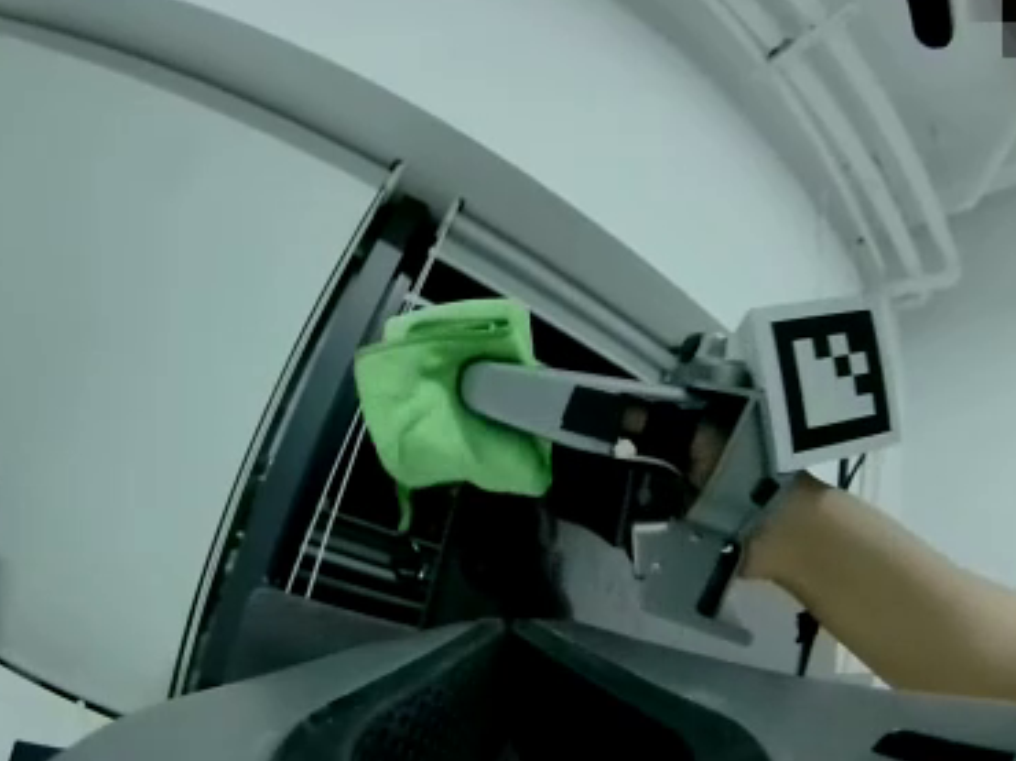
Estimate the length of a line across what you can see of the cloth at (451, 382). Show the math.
Actual size ≈ 9.2 cm
Edge pixels: (434, 305), (475, 488)
Apparent size = √((475 - 434)² + (488 - 305)²) = 188 px
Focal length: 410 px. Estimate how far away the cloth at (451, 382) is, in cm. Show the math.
Depth = focal length · actual size / apparent size = 410 · 9.2 / 188 = 20.1 cm
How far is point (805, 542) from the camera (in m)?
0.158
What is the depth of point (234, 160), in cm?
62.3
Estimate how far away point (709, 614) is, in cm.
17.6
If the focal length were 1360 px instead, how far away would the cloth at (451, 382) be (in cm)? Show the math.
Depth = focal length · actual size / apparent size = 1360 · 9.2 / 188 = 66.6 cm
